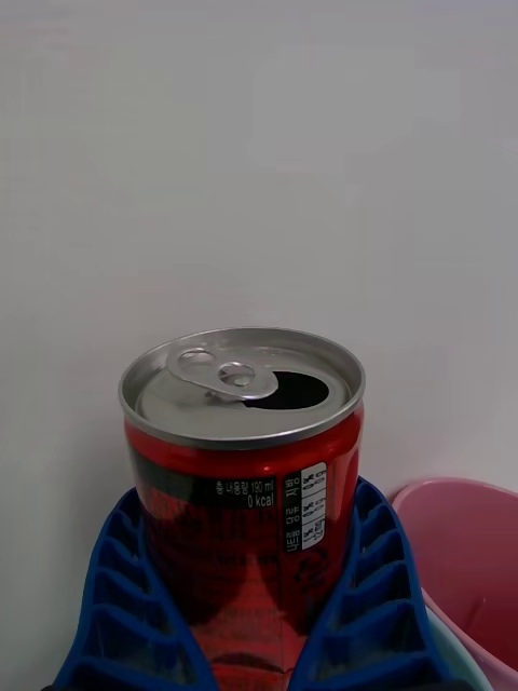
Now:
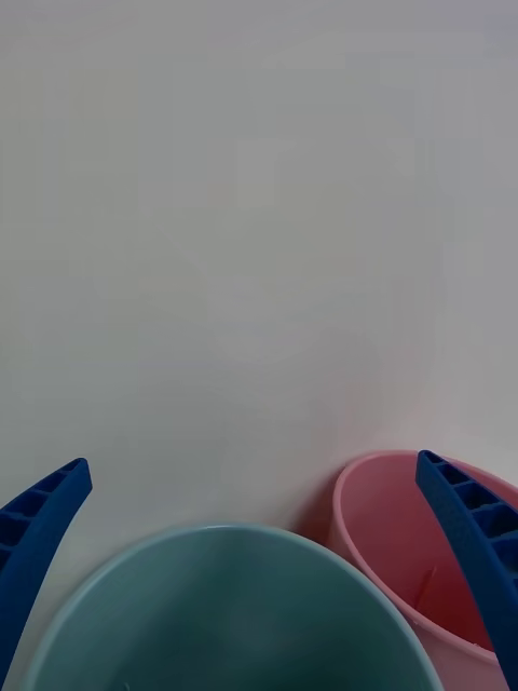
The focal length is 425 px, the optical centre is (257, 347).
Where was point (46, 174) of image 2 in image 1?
[156, 220]
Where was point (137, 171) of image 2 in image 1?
[232, 215]
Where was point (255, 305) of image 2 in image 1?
[326, 336]
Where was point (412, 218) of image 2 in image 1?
[475, 252]
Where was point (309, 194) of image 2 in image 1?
[381, 232]
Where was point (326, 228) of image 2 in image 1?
[394, 263]
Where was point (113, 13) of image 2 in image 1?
[223, 78]
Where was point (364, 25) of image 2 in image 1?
[440, 74]
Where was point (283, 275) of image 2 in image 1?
[353, 308]
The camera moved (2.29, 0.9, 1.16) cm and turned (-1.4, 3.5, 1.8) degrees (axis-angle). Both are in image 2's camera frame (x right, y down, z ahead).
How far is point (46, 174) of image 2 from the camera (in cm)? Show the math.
Same point in image 1: (156, 220)
Lens distortion: small
Corrected for the turn = (156, 220) rotated by (1.4, -3.5, -1.8) degrees = (123, 210)
Disparity in x = 123 − 46 = 77 px
Pixels from centre = 123 − 257 = -134 px
Depth = (focal length × move right − pixels from centre × move ahead) / disparity = (425 × 2.29 − (-134) × 1.16) / 77 = (973.25 − (-155.44)) / 77 = 1128.69 / 77 = 14.7 cm
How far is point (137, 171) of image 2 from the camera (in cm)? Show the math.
Same point in image 1: (232, 215)
Lens distortion: small
Corrected for the turn = (232, 215) rotated by (1.4, -3.5, -1.8) degrees = (201, 204)
Disparity in x = 201 − 137 = 64 px
Pixels from centre = 201 − 257 = -56 px
Depth = (focal length × move right − pixels from centre × move ahead) / disparity = (425 × 2.29 − (-56) × 1.16) / 64 = (973.25 − (-64.96)) / 64 = 1038.21 / 64 = 16.2 cm
